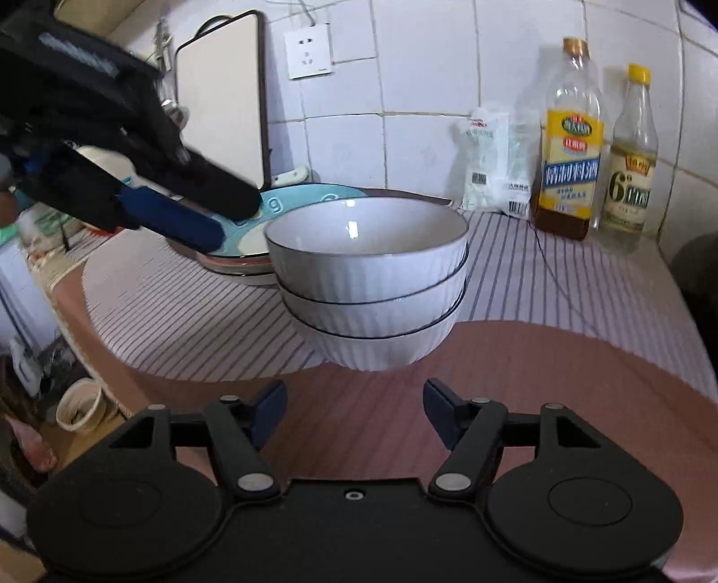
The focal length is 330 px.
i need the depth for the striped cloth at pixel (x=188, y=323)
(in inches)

12.2 inches.

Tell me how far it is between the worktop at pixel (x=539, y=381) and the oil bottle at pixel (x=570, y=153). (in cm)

27.9 centimetres.

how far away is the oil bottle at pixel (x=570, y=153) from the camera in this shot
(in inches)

11.6 inches.

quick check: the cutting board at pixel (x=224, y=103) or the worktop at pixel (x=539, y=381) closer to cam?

The worktop.

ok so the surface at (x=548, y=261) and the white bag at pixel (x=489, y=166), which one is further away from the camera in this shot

The white bag at pixel (x=489, y=166).

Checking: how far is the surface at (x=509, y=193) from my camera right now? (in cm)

39.5 centimetres.

